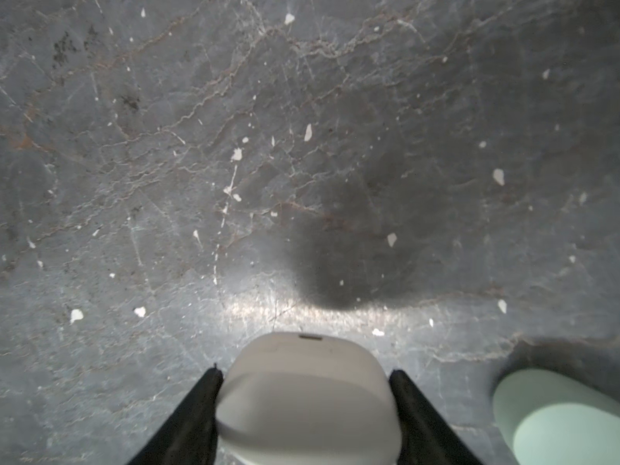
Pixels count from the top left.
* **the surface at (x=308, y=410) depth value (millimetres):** 75
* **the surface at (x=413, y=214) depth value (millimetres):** 123
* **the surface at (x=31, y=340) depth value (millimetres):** 185
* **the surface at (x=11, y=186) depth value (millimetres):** 160
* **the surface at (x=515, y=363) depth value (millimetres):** 129
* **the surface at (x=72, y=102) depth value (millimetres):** 140
